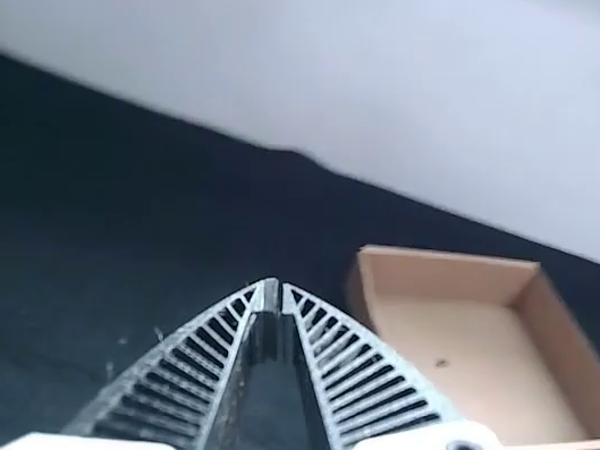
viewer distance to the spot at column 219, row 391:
9 centimeters
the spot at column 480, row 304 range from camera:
39 centimeters
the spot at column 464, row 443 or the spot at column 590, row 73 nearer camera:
the spot at column 464, row 443
